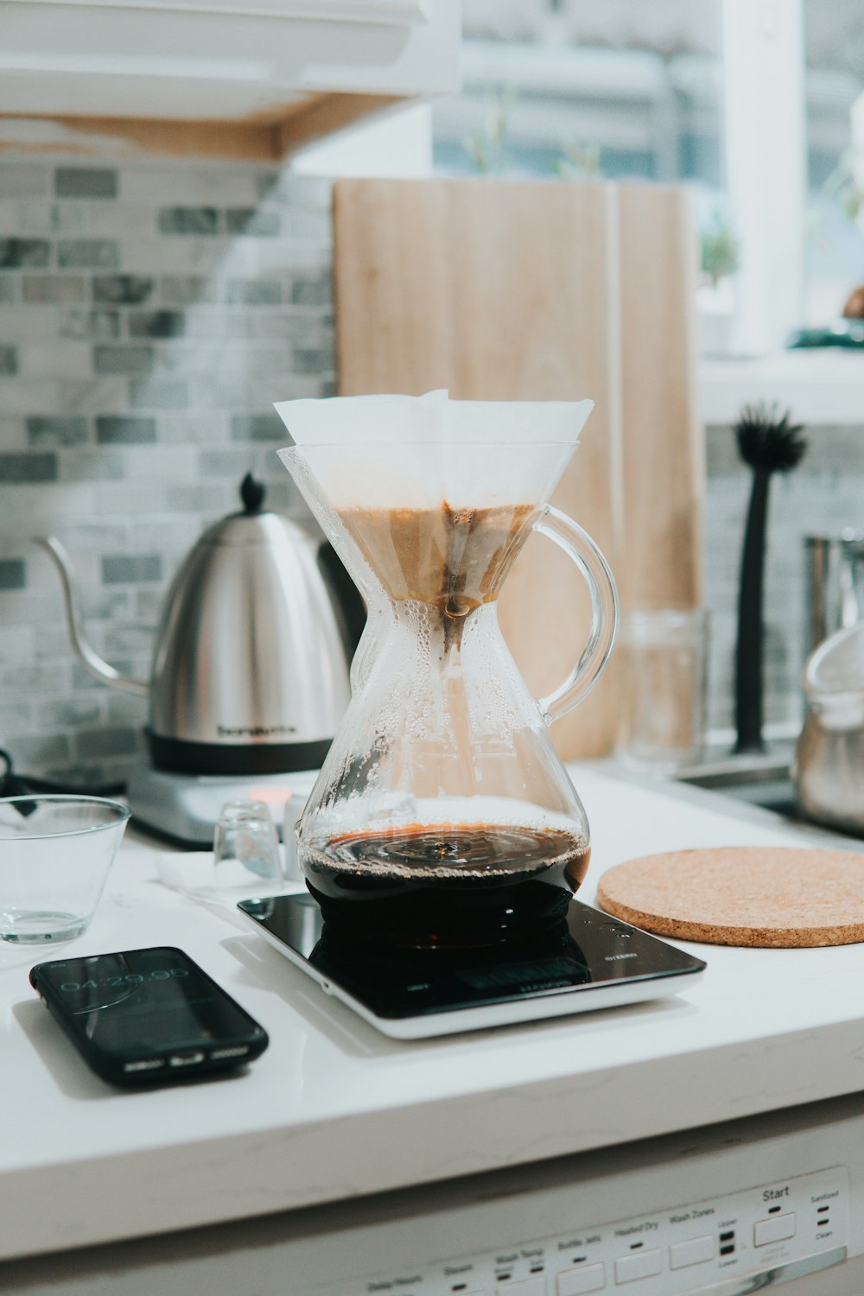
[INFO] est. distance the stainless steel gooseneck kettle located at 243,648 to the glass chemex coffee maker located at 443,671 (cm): 30.3
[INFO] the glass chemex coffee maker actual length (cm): 24.5
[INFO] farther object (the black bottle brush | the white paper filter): black bottle brush
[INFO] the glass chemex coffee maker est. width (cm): 11.0
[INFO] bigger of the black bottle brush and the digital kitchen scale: black bottle brush
